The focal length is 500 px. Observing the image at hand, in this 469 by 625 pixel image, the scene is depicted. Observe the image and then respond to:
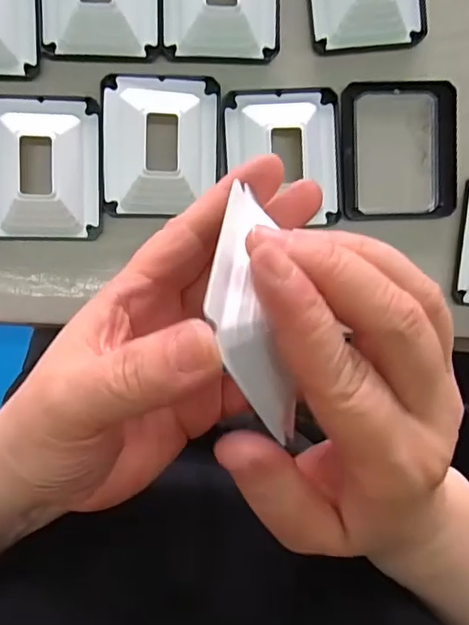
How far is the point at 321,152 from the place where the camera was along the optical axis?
1.008ft

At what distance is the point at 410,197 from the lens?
321 mm

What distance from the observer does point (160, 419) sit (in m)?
0.193

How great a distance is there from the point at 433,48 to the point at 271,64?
0.098 meters

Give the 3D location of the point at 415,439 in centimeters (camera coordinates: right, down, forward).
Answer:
(5.1, 3.7, 14.8)

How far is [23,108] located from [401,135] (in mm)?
224

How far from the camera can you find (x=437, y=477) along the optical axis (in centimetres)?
15.1

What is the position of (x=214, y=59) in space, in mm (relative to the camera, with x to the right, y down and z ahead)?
(-13, -148, 302)

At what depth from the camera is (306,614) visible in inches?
7.30

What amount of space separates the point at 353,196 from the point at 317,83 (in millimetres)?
69

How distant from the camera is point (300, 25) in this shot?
1.007 feet

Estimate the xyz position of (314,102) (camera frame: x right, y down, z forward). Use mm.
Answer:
(45, -123, 309)

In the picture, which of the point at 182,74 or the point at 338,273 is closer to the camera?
the point at 338,273

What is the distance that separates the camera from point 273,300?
0.433 feet

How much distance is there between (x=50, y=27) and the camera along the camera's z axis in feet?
0.931

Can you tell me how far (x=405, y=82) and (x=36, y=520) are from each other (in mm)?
310

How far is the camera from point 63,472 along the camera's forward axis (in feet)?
0.509

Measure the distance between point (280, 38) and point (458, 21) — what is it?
109 mm

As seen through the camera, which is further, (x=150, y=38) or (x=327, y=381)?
(x=150, y=38)

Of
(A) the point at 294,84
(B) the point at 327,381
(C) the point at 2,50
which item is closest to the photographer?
(B) the point at 327,381

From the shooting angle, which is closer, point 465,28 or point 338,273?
point 338,273

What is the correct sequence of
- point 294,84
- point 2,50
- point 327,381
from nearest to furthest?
1. point 327,381
2. point 2,50
3. point 294,84

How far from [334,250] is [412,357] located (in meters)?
0.037
